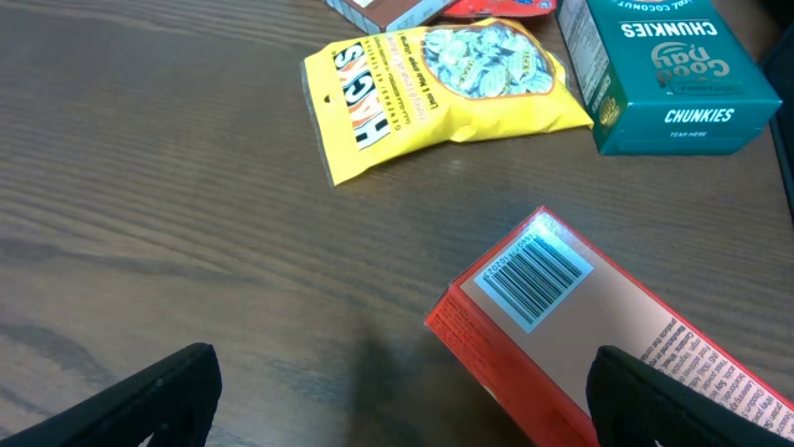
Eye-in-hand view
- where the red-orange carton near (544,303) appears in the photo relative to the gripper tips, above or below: above
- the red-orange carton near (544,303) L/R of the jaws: right
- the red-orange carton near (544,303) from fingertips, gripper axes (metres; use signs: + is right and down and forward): [0.056, 0.023, 0.054]
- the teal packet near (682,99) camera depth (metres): 0.210
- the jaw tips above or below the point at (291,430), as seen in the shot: above
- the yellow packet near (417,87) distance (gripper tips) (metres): 0.184
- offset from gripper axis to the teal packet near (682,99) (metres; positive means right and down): [0.149, -0.038]
